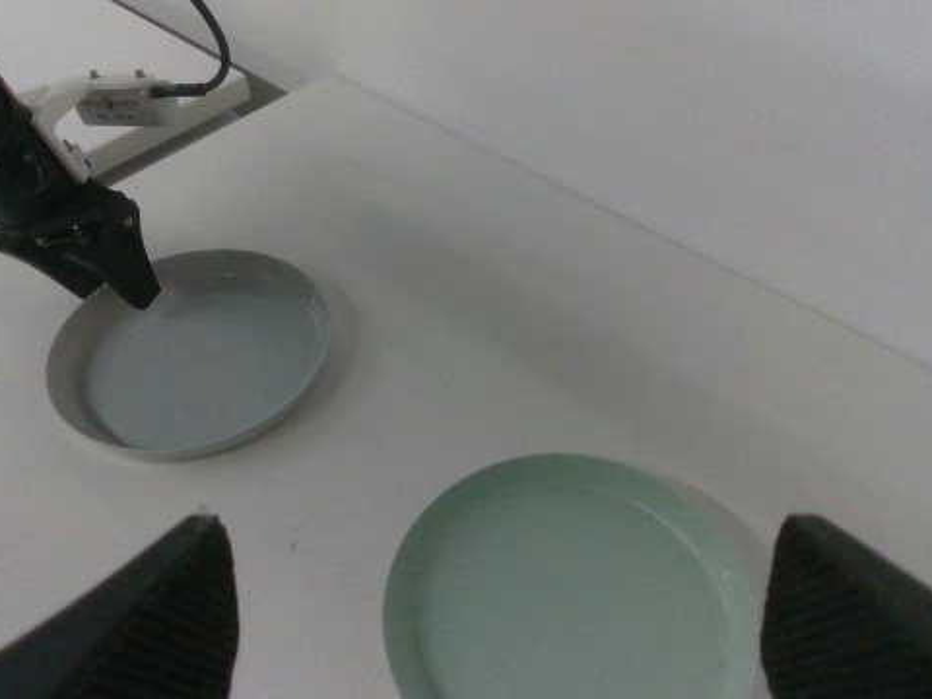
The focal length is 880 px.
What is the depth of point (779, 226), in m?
0.60
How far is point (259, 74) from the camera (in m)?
0.98
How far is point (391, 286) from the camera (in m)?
0.65
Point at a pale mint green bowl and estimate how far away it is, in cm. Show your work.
Location: (567, 591)
Endpoints: (391, 576), (748, 576)
Size in pixels = 748 − 391 = 357 px
Physical size ≈ 19.4 cm
Depth = focal length × physical size / size in pixels = 880 × 19.4 / 357 = 47.8 cm
